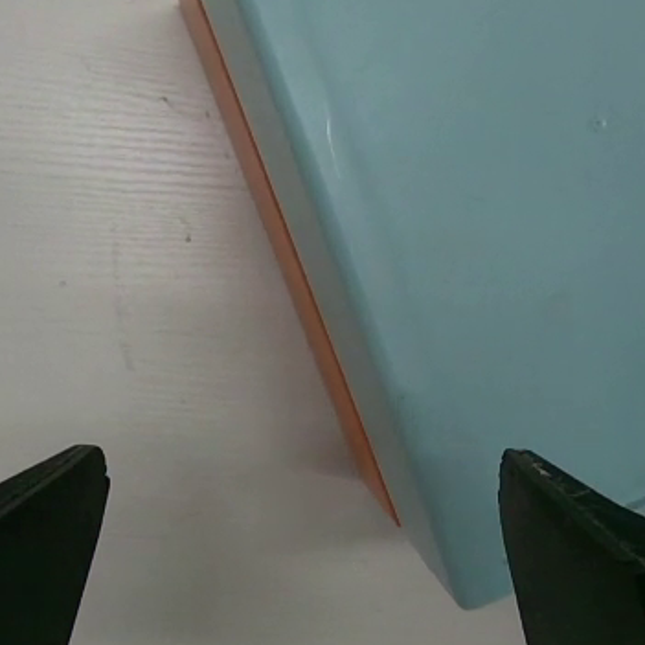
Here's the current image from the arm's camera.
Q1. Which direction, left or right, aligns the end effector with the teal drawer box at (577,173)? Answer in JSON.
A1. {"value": "right"}

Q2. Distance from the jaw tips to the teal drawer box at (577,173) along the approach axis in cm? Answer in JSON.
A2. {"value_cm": 8.7}

